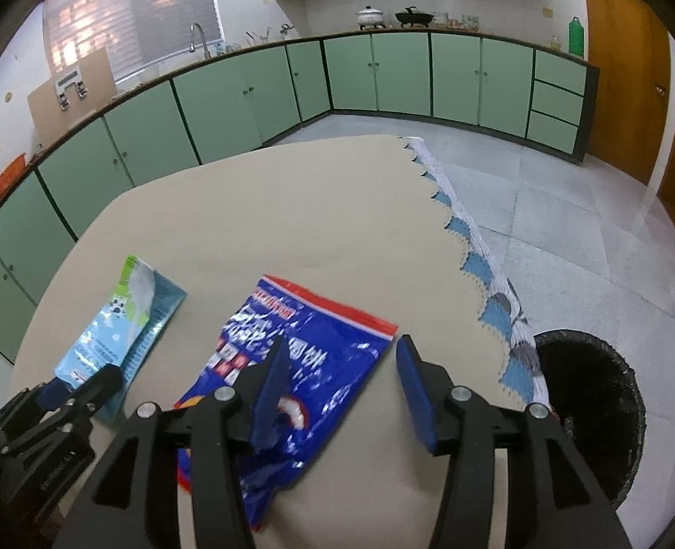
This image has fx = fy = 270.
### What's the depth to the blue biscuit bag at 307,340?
0.135 m

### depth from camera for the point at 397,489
0.088 m

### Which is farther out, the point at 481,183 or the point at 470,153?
The point at 470,153

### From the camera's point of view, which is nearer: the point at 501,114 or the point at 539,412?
The point at 539,412

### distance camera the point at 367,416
0.113 m

